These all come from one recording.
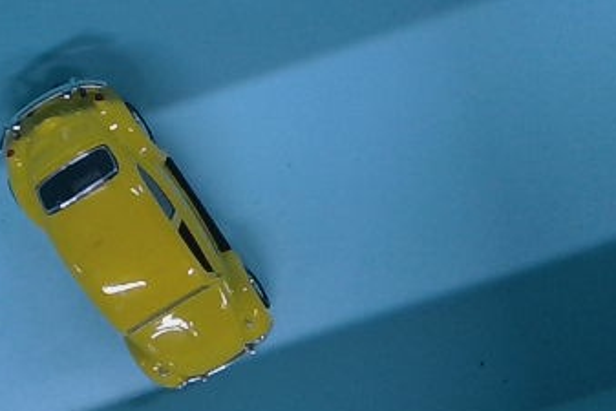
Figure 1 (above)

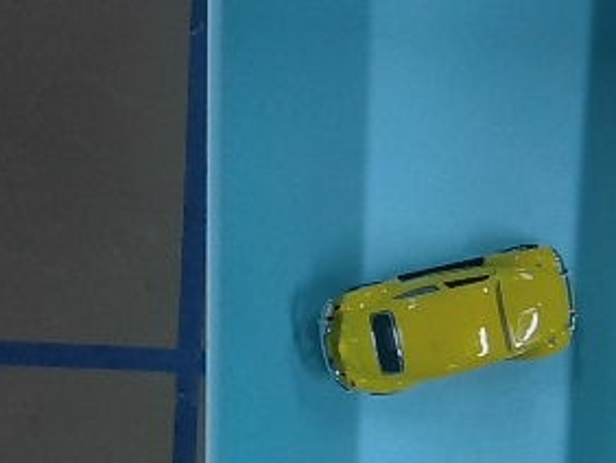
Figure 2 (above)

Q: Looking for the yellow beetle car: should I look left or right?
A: right
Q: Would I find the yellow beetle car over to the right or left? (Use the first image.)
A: left
